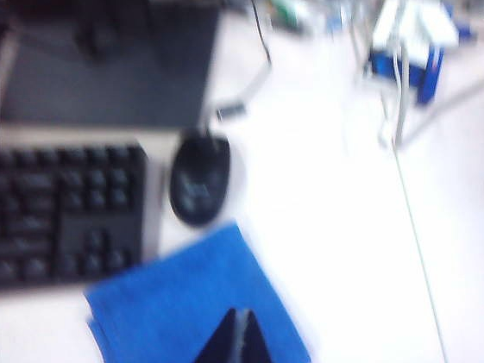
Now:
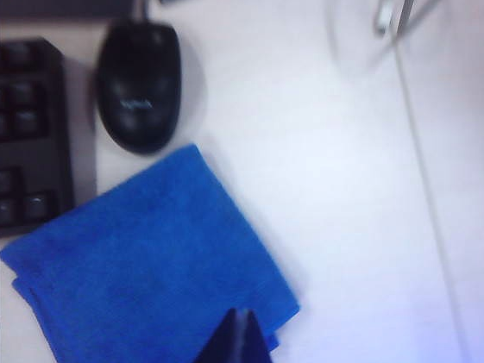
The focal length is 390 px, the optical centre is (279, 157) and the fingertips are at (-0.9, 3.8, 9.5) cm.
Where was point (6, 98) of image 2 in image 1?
[107, 183]
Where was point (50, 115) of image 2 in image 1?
[135, 196]
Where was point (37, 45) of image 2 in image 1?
[133, 147]
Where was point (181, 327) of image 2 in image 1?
out of view
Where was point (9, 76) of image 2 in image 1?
[111, 168]
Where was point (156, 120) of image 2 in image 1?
[209, 204]
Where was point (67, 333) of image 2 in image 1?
out of view
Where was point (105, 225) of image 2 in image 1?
[161, 280]
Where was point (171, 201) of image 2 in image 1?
[213, 265]
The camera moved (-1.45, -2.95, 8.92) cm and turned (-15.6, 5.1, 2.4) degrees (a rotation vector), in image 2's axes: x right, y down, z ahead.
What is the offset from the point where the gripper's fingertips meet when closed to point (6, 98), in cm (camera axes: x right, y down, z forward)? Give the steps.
In image 1: (107, 183)
Lens distortion: small
Corrected for the turn = (107, 183) rotated by (15.6, -5.1, -2.4) degrees = (59, 83)
Parallax in x = 59 - 6 = 53 px
Pixels from centre = 59 - 279 = -220 px
Depth = (focal length × move right - pixels from centre × move ahead) / parallax = (390 × (-1.45) - (-220) × 8.92) / 53 = (-565.5 - (-1962.4)) / 53 = 1396.9 / 53 = 26.4 cm
Right of the camera = (x - centre x) × depth / focal length = (6 - 279) × 26.4 / 390 = -18.5 cm
Down from the camera = (y - centre y) × depth / focal length = (98 - 157) × 26.4 / 390 = -4.0 cm
From the fingertips = (right, down, depth) - fingertips = (-18.5, -4.0, 26.4) - (-0.9, 3.8, 9.5) = (-17.6, -7.8, 16.9) cm
Is that point where the fingertips would close? no
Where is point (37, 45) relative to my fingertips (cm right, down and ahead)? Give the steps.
In image 1: (133, 147)
Lens distortion: small
Corrected for the turn = (133, 147) rotated by (15.6, -5.1, -2.4) degrees = (81, 42)
Parallax in x = 81 - 37 = 44 px
Pixels from centre = 81 - 279 = -198 px
Depth = (focal length × move right - pixels from centre × move ahead) / parallax = (390 × (-1.45) - (-198) × 8.92) / 44 = (-565.5 - (-1766.16)) / 44 = 1200.66 / 44 = 27.3 cm
Right of the camera = (x - centre x) × depth / focal length = (37 - 279) × 27.3 / 390 = -16.9 cm
Down from the camera = (y - centre y) × depth / focal length = (45 - 157) × 27.3 / 390 = -7.8 cm
From the fingertips = (right, down, depth) - fingertips = (-16.9, -7.8, 27.3) - (-0.9, 3.8, 9.5) = (-16.0, -11.6, 17.8) cm
Is that point where the fingertips would close? no
